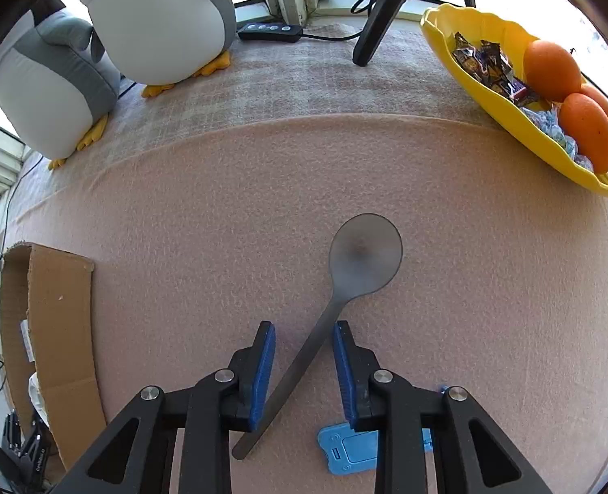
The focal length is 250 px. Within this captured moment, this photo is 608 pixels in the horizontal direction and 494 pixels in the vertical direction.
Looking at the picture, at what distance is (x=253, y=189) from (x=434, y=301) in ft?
0.403

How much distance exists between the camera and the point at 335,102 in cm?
15.8

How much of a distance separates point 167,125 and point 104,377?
22.2 centimetres

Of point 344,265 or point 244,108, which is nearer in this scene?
point 344,265

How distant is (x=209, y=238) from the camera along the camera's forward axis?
14.5 centimetres

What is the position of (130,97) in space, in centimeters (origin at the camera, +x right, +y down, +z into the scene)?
(-20.8, -18.6, 20.9)

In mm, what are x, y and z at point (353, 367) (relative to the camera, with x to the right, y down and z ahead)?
(18, 43, 82)

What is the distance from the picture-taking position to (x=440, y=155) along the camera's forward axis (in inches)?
5.41

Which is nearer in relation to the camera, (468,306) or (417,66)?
(468,306)

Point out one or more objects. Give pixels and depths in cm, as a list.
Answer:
- pink felt mat (221, 226): 14.6 cm
- yellow dish (484, 100): 10.3 cm
- grey spoon (342, 299): 12.5 cm

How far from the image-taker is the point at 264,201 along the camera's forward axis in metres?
0.145

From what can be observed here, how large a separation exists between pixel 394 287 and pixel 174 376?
145 millimetres

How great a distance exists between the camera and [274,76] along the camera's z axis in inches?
6.84

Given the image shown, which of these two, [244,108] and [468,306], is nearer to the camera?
[468,306]

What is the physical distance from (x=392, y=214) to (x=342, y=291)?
51mm

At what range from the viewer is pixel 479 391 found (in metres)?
0.102

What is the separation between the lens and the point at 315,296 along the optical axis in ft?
0.424

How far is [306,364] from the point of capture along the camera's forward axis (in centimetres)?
12.1
